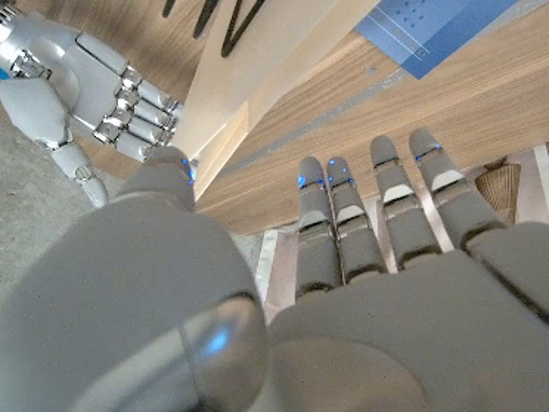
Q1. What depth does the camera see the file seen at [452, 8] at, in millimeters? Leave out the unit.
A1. 336

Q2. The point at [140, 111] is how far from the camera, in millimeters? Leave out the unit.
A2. 378

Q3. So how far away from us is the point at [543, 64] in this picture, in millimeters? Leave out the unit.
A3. 387

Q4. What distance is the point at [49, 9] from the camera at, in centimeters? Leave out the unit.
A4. 47.6

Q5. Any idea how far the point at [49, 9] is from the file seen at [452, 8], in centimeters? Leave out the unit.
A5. 51.1

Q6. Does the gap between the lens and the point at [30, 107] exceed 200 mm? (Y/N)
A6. Y.

